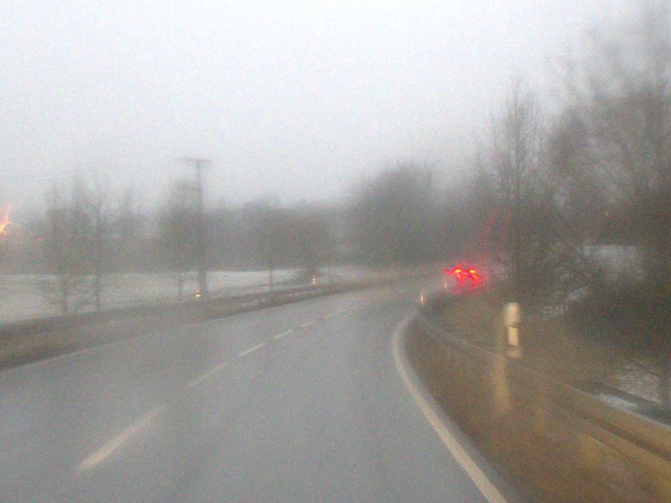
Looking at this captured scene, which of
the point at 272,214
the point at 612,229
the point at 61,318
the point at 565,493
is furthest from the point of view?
the point at 272,214

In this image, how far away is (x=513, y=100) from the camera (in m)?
35.6

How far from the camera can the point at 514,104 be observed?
3575 cm

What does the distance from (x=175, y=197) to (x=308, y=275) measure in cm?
1188

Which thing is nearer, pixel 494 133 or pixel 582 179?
pixel 582 179

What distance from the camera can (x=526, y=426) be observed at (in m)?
11.1

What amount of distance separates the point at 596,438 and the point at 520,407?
3570 millimetres

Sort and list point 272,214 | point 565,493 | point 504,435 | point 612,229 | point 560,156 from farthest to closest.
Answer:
1. point 272,214
2. point 560,156
3. point 612,229
4. point 504,435
5. point 565,493

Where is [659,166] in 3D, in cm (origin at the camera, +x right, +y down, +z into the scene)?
(644, -161, 1904)

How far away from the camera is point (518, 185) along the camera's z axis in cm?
3590

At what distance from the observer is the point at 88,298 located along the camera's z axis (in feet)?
116

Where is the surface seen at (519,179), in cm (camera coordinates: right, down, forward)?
(685, -257, 3544)

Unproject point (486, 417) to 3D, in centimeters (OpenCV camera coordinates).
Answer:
(183, 192, 1146)

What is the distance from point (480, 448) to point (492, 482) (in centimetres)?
206

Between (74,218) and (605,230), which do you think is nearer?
(605,230)

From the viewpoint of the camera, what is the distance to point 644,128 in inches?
758

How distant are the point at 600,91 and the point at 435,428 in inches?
385

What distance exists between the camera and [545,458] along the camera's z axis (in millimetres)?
9124

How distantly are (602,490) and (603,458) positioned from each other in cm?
92

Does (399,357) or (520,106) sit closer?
(399,357)

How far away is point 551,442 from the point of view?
32.5ft

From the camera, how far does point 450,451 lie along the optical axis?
928 centimetres

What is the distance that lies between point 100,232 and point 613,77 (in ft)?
74.8
